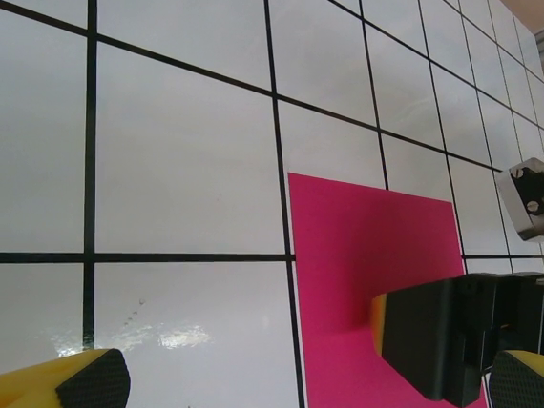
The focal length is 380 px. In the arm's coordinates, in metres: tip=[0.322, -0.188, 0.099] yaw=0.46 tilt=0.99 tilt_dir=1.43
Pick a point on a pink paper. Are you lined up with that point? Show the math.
Pink paper: pixel (367, 242)
Where the gripper would land, going straight down: (168, 359)
Error right in the picture ≈ 0.129 m
Error up in the picture ≈ 0.073 m
Picture right, in the arm's axes = (cos(yaw), sin(yaw)) = (cos(0.46), sin(0.46)) = (0.896, 0.444)
Picture up, in the arm's axes = (-sin(yaw), cos(yaw)) = (-0.444, 0.896)
Move = error right · picture right + error up · picture up = 0.129 · (0.896, 0.444) + 0.073 · (-0.444, 0.896) = (0.083, 0.123) m
Goal = tip + move = (0.322, -0.188) + (0.083, 0.123) = (0.405, -0.065) m
Length of the move = √(0.083² + 0.123²) = 0.148 m
Lined up (within 0.02 m)? 0.148 ≥ 0.02, so no
